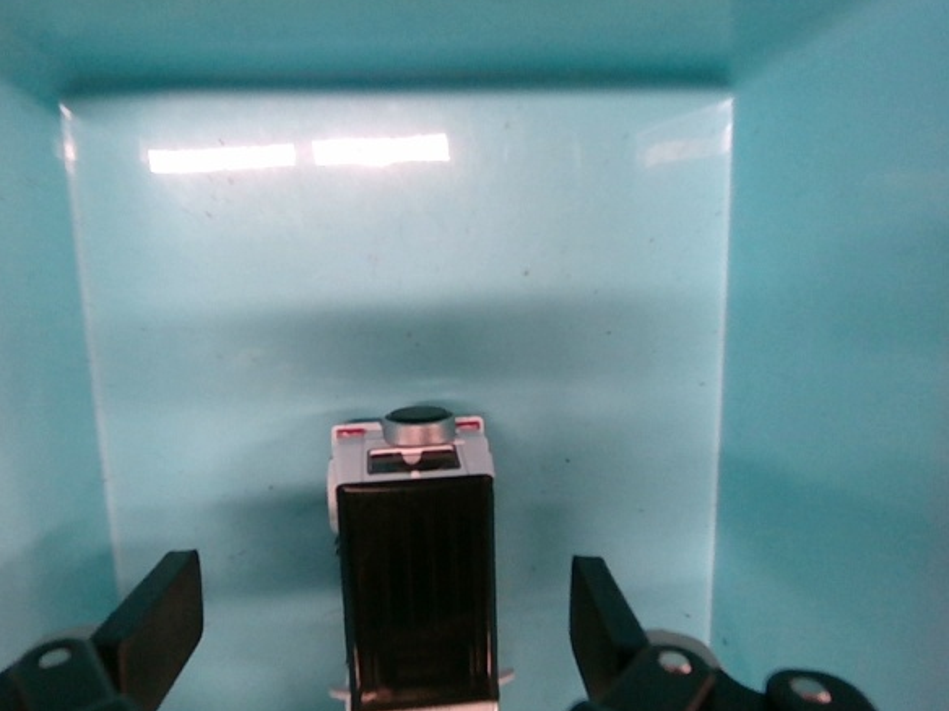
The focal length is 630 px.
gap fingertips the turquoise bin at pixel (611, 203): 13.9 centimeters
